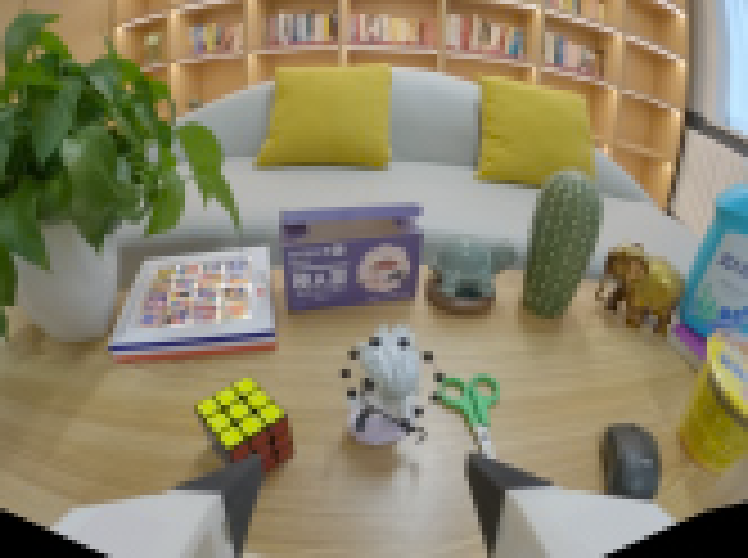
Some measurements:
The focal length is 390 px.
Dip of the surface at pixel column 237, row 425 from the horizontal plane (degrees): 3
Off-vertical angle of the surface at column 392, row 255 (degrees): 2
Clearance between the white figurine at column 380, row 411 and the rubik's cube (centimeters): 5.2
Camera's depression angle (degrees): 32
